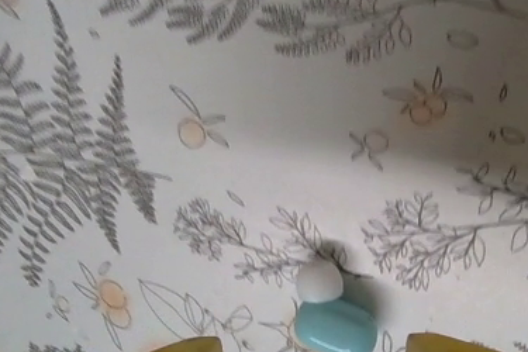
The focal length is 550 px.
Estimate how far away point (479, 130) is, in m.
0.123
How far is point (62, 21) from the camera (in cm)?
16.0
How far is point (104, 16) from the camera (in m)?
0.154
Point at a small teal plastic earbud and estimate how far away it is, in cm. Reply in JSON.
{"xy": [334, 327], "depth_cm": 14.2}
